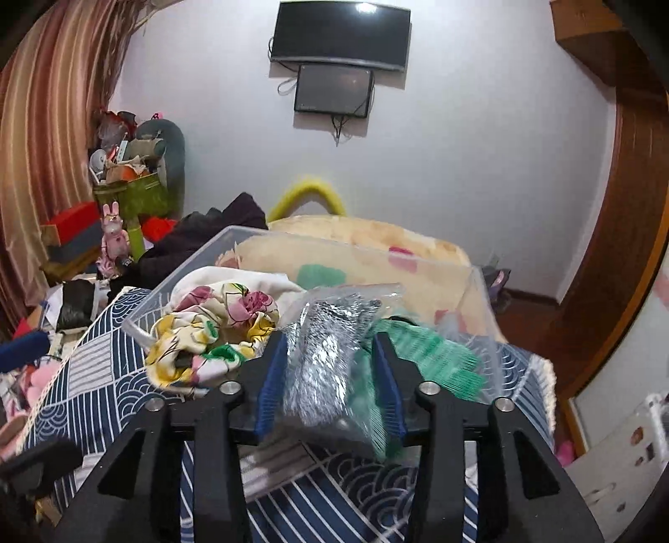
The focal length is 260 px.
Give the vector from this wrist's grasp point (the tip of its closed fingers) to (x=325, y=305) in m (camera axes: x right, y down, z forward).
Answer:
(-0.002, -0.022, 0.004)

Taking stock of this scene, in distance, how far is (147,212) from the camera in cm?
123.3

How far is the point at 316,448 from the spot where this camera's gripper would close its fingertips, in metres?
0.08

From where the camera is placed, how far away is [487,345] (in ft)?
0.46

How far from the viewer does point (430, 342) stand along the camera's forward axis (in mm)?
127

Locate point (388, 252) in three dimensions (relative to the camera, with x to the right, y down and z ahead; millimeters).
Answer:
(54, -23, 225)

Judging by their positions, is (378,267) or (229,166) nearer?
(378,267)

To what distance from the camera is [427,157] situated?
1.24 metres

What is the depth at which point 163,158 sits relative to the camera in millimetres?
1229

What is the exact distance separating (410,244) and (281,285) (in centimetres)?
65.5

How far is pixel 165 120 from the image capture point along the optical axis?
119.2 cm

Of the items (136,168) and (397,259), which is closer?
(397,259)

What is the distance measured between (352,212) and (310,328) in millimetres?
1427

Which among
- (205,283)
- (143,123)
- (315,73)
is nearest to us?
(205,283)

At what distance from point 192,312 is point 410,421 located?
0.404ft

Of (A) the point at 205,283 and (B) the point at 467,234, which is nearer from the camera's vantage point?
(A) the point at 205,283

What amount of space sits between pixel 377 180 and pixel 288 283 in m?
1.33

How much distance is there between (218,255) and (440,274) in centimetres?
21.2

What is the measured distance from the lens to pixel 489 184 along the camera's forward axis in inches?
48.75

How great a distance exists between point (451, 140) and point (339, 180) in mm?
685

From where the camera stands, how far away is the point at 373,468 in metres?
0.14

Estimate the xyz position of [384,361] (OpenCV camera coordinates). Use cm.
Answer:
(2.1, 3.1, 9.1)

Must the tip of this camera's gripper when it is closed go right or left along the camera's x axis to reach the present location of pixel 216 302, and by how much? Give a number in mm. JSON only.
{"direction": "left", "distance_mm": 65}

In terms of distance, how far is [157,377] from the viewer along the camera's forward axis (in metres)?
0.10

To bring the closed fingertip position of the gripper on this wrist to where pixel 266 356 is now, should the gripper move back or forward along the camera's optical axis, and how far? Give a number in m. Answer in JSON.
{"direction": "back", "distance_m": 0.035}

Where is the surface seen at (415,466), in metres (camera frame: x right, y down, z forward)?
(0.061, 0.130, 0.136)

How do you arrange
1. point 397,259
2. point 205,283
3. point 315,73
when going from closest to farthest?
point 205,283 → point 397,259 → point 315,73
